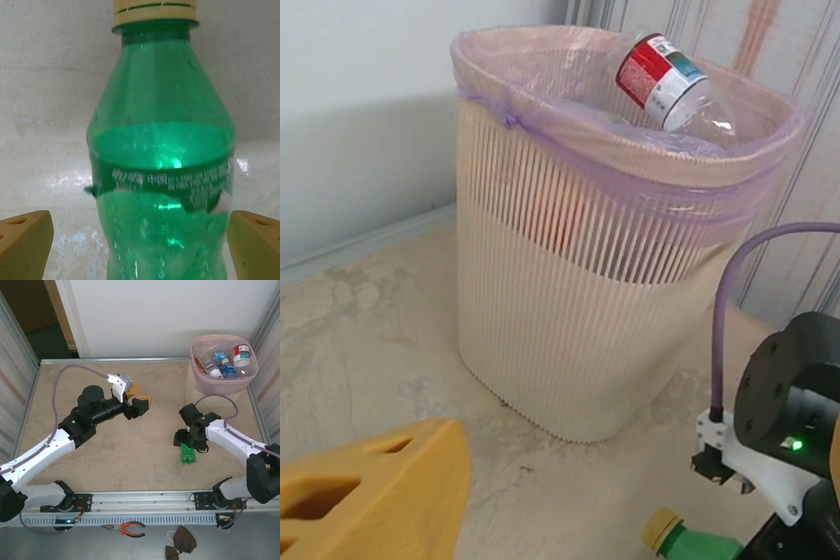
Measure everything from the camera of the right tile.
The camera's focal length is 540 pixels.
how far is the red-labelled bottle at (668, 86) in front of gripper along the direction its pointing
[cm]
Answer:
About 41.7 cm.
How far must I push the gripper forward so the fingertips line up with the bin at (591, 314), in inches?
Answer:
About 9.9 in, forward only.
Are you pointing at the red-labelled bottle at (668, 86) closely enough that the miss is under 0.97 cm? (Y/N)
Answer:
N
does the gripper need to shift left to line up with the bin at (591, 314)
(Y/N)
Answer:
Y
